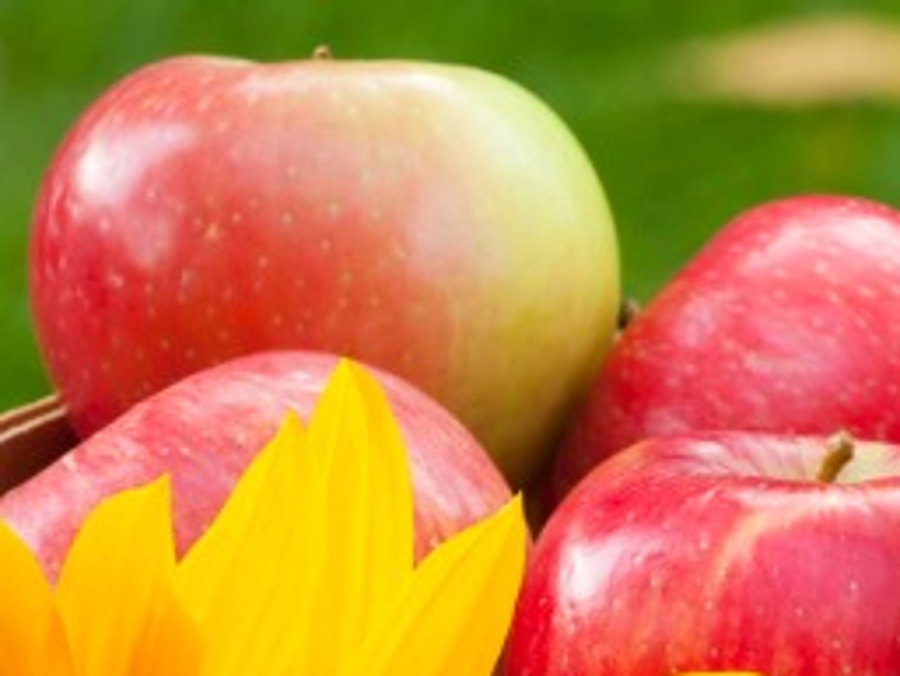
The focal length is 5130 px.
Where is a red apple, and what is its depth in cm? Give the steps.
Pixel: (330, 239)
Edges: (36, 211), (618, 267)
Apparent span = √((618 - 36)² + (267 - 211)²) = 585 px
True span ≈ 7.9 cm
Depth = focal length · true span / apparent span = 5130 · 7.9 / 585 = 69.3 cm
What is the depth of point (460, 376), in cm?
69.6
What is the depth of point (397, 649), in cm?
54.8
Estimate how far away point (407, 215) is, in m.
0.69
